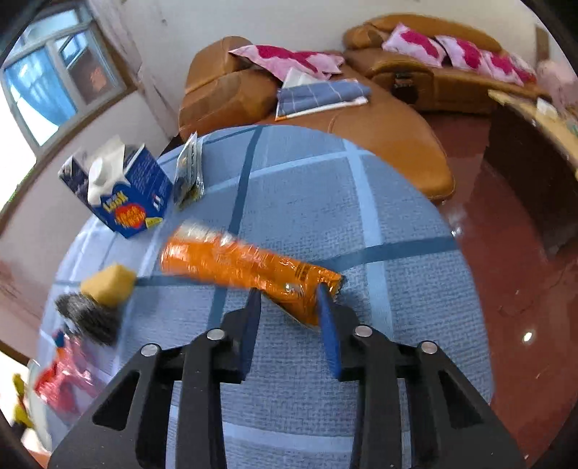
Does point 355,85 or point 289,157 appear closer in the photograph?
point 289,157

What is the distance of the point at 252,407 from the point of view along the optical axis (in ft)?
0.308

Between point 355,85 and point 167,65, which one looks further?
point 167,65

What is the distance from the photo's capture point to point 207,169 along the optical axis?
0.251 metres

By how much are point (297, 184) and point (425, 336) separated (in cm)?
14.6

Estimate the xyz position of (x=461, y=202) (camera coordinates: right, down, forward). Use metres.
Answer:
(0.847, -0.165, 0.818)

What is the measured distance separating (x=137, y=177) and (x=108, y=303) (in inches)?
5.29

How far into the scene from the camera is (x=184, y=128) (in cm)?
85.5

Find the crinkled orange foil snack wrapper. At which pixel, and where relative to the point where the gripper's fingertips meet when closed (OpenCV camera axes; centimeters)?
[249,267], offset (-2.1, -1.9, -0.6)

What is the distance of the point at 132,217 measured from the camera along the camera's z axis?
215 millimetres

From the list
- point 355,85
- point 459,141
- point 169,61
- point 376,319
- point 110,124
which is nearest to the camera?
point 376,319

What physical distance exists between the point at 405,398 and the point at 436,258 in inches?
3.12

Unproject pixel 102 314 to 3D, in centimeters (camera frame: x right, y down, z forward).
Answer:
(-16.1, 6.8, 13.7)

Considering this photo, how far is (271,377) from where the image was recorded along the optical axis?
103mm

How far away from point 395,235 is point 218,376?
12.0cm

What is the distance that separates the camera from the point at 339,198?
0.158m

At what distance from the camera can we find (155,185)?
0.227m

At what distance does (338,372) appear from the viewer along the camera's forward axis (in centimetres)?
6.2
